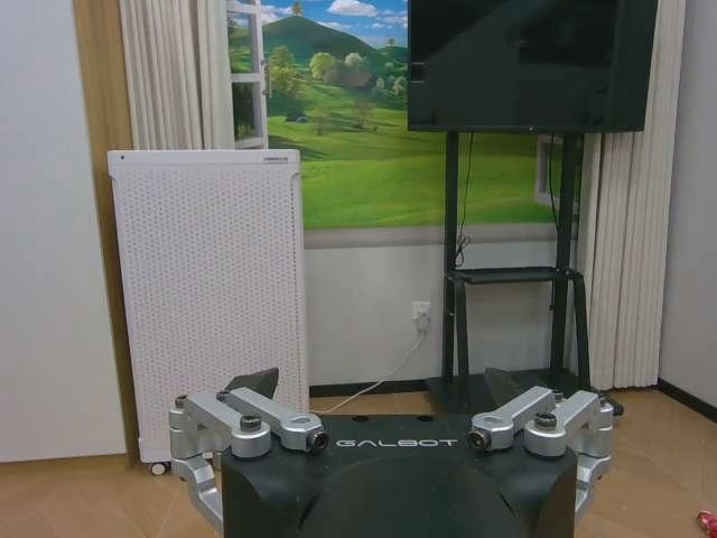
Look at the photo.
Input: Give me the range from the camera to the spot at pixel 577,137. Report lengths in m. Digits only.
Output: 1.84
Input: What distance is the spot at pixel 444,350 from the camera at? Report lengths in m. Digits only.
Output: 1.96
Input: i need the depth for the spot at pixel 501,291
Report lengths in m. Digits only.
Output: 2.06
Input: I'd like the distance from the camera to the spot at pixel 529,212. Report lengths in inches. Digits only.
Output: 79
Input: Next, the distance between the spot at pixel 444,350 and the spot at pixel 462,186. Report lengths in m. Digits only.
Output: 0.73
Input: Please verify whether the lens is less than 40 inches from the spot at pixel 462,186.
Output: no
